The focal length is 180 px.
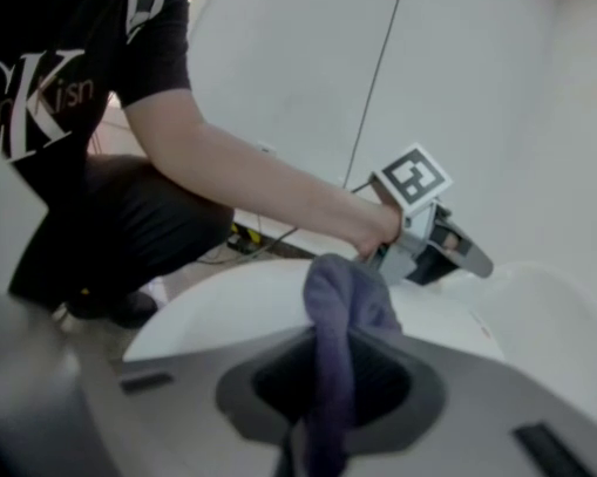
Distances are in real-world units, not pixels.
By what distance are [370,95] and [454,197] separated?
0.52 metres

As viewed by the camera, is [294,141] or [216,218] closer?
[216,218]

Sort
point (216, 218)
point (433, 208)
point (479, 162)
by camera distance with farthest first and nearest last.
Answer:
1. point (479, 162)
2. point (216, 218)
3. point (433, 208)

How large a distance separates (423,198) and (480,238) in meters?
0.76

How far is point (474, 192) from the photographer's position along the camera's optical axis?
504mm

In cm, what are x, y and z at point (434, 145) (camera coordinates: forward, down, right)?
(49.4, -35.3, 48.9)

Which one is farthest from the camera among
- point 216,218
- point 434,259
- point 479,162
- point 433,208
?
point 479,162

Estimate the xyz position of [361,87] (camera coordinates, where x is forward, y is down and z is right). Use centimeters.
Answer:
(48.2, -53.3, 19.8)

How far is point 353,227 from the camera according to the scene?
0.20 meters

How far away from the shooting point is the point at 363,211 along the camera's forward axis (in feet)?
0.62

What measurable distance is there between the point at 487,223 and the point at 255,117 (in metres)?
1.08

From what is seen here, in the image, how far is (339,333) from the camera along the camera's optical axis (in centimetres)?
9.2

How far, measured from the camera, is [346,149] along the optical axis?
1.973 ft

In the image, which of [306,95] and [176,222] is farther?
[306,95]

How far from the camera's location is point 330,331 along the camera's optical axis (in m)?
0.09

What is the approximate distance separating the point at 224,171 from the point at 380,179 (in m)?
0.18

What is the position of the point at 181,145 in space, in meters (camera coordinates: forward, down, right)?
(0.184, -0.108, -0.142)

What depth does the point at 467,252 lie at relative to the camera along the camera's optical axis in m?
0.15

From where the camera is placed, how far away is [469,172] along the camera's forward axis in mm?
482

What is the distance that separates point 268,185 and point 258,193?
0.59 inches

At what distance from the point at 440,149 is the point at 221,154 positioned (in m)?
0.72

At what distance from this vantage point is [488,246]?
1.695 feet

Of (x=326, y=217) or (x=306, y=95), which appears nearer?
(x=326, y=217)
